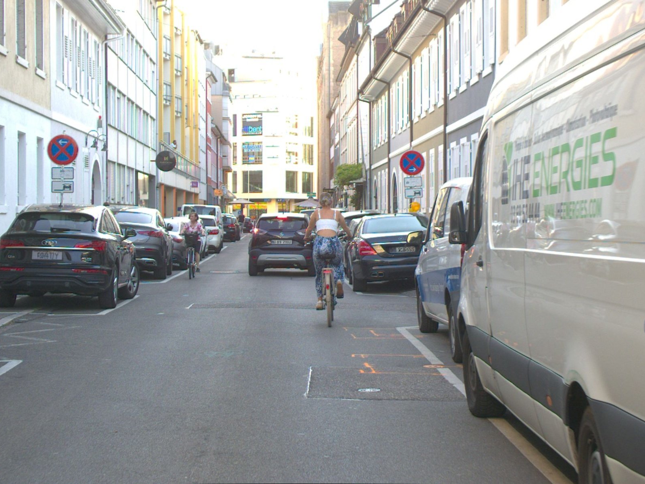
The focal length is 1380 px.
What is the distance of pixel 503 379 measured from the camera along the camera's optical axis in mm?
9036

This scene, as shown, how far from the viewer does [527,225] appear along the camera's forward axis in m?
7.51

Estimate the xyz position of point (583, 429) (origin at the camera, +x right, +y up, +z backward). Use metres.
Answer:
(1.19, -0.85, -6.31)

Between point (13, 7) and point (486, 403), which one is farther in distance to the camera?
point (13, 7)

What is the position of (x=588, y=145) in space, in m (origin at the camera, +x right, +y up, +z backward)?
(1.14, 0.41, -5.96)

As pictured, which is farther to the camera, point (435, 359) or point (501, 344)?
point (435, 359)

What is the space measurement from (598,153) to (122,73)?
4542 cm

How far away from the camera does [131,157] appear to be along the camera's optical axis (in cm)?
5313

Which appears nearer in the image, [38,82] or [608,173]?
[608,173]

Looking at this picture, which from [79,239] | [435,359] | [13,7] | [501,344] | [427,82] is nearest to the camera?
[501,344]

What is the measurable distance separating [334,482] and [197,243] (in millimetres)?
24927

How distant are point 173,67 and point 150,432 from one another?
67.0m

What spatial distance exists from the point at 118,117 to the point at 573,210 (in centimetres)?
4347

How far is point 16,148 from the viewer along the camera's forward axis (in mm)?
31364

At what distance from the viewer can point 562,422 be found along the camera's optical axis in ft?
22.2

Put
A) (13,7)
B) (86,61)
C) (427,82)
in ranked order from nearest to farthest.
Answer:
(13,7) → (86,61) → (427,82)

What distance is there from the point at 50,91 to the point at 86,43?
23.8 ft

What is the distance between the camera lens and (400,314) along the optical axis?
70.1 feet

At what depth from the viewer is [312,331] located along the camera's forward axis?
1782 cm

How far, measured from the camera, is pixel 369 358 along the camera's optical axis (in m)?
14.4

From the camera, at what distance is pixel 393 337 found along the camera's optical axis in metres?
16.9

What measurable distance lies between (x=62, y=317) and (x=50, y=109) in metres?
15.8

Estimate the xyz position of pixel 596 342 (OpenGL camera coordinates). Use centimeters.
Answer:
(115, -42, -581)
